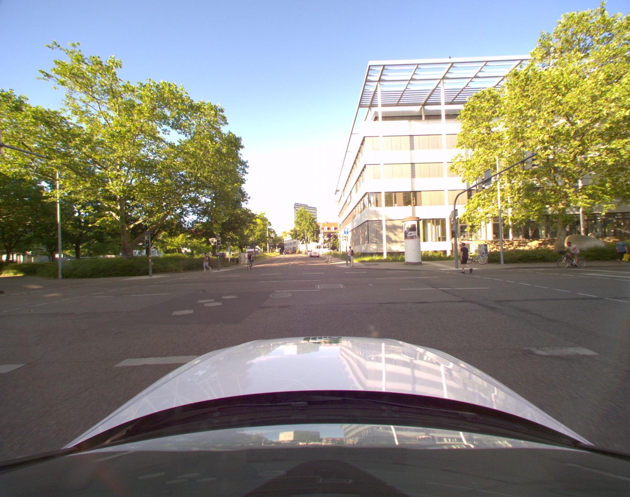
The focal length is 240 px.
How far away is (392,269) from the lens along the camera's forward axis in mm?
18050

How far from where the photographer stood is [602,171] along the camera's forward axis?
71.7 ft

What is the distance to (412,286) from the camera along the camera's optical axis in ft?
30.0

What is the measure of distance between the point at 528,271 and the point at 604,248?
10.9 m

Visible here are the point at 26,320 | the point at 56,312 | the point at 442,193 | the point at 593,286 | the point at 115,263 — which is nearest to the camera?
the point at 26,320

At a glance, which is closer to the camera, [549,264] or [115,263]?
[549,264]

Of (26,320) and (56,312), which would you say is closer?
(26,320)

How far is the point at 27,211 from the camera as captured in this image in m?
23.8

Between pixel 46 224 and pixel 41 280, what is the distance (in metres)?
14.9

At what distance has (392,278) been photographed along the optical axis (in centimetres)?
1217

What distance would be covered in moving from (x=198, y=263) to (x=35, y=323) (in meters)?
17.0

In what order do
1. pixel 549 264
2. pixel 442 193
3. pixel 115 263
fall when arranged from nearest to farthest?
pixel 549 264 < pixel 115 263 < pixel 442 193

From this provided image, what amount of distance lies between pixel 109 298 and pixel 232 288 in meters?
4.39

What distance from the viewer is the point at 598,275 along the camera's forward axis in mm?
10942

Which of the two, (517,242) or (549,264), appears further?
(517,242)

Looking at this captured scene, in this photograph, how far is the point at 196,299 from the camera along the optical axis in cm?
810

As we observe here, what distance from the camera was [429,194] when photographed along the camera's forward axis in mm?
31534

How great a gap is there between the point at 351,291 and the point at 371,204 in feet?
97.7

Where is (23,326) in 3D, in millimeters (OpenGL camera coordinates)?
(-6926, -1845, -5520)

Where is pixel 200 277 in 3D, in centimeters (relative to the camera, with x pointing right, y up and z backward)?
(-813, -207, -1611)

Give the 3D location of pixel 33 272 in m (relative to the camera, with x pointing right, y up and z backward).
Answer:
(-29.51, -2.59, -24.36)

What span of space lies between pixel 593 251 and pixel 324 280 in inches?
885

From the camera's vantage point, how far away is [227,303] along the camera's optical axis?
7.13 meters
